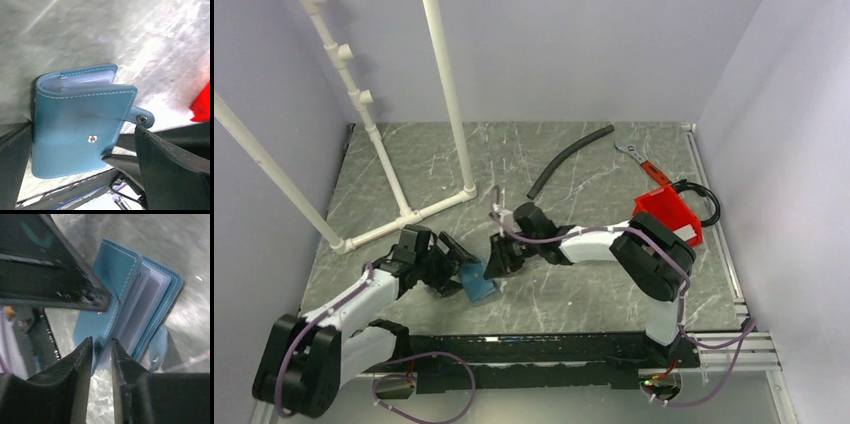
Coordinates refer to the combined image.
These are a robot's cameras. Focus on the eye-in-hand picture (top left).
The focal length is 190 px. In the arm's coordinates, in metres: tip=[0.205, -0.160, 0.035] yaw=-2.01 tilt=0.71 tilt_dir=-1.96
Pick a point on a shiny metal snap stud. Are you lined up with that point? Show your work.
Shiny metal snap stud: at (93, 139)
Going straight down, the gripper lands at: (83, 128)
Gap right in the picture ≈ 0.005 m
Gap up in the picture ≈ -0.012 m
Picture right, in the arm's axes = (cos(yaw), sin(yaw)) = (cos(-2.01), sin(-2.01)) = (-0.425, -0.905)
Picture up, in the arm's axes = (-sin(yaw), cos(yaw)) = (0.905, -0.425)
Move = gap right × picture right + gap up × picture up = 0.005 × (-0.425, -0.905) + (-0.012) × (0.905, -0.425) = (-0.013, 0.001) m
Goal = tip + move = (0.205, -0.160) + (-0.013, 0.001) = (0.192, -0.159) m
Length of the move = √((-0.013)² + 0.001²) = 0.013 m
Lined up (within 0.02 m)? 0.013 < 0.02, so yes
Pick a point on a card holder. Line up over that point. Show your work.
Card holder: at (76, 132)
Going straight down, the gripper lands at: (83, 128)
Gap right in the picture ≈ -0.006 m
Gap up in the picture ≈ 0.001 m
Picture right, in the arm's axes = (cos(yaw), sin(yaw)) = (cos(-2.01), sin(-2.01)) = (-0.425, -0.905)
Picture up, in the arm's axes = (-sin(yaw), cos(yaw)) = (0.905, -0.425)
Move = gap right × picture right + gap up × picture up = -0.006 × (-0.425, -0.905) + 0.001 × (0.905, -0.425) = (0.003, 0.005) m
Goal = tip + move = (0.205, -0.160) + (0.003, 0.005) = (0.208, -0.155) m
Length of the move = √(0.003² + 0.005²) = 0.006 m
Lined up before the move (within 0.02 m)? 0.006 < 0.02, so yes
